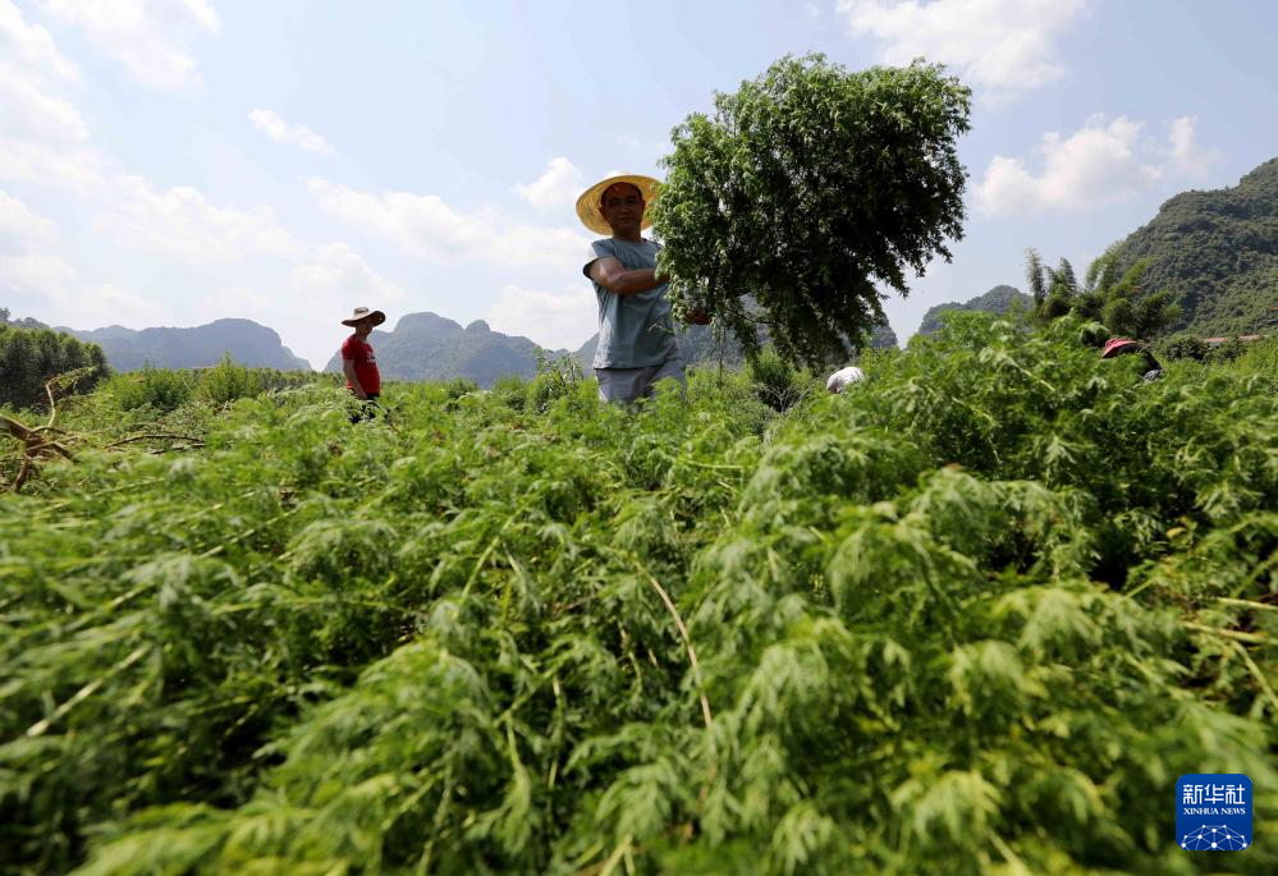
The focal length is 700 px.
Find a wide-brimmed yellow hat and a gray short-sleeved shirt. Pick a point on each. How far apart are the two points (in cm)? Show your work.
Wide-brimmed yellow hat: pixel (598, 192), depth ≈ 324.7 cm
Gray short-sleeved shirt: pixel (632, 313), depth ≈ 298.9 cm
Gap in the image plane ≈ 62.7 cm
Depth gap = 324.7 - 298.9 = 25.8 cm
Straight-line distance = √(gap in the image plane² + depth gap²) = √(62.7² + 25.8²) = 67.8 cm
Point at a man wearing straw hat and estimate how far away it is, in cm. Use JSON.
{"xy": [628, 292], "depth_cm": 289.3}
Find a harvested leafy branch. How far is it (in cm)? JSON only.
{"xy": [812, 201], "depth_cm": 299.2}
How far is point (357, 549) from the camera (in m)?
1.253
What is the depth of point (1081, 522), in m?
1.308
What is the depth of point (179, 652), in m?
1.078
